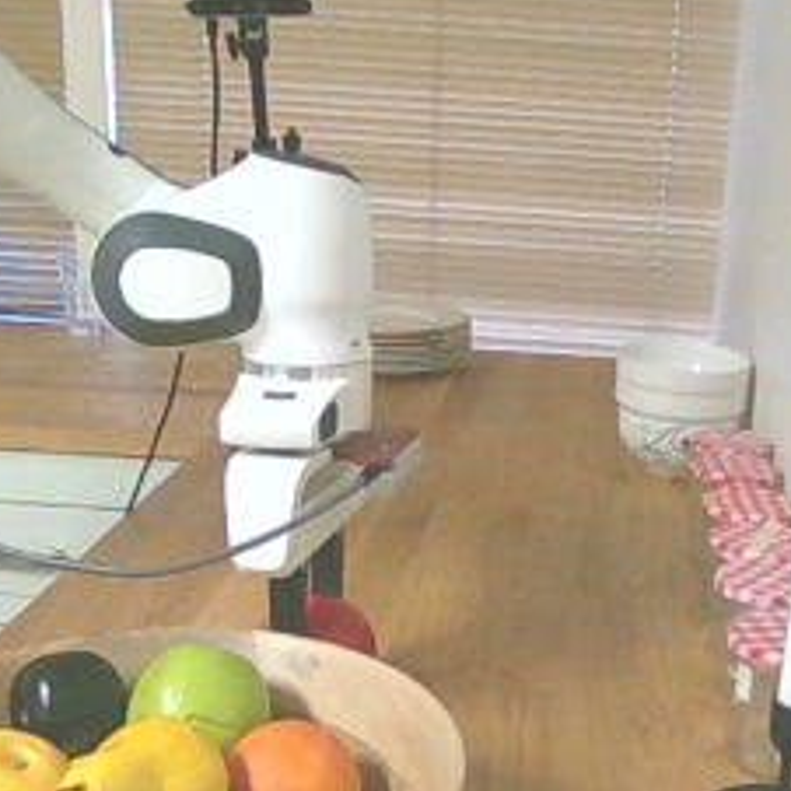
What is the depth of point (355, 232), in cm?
85.6
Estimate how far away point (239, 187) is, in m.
0.844
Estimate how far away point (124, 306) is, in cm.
84.0
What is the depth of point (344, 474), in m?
0.950
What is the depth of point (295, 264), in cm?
84.5
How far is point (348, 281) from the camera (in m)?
0.859
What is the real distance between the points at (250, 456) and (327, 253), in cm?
13.6
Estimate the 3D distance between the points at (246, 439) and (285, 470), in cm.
3.1
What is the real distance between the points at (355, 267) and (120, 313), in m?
0.148
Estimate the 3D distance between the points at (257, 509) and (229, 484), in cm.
2.3
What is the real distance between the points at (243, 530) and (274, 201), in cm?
20.4
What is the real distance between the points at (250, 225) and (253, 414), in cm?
11.8
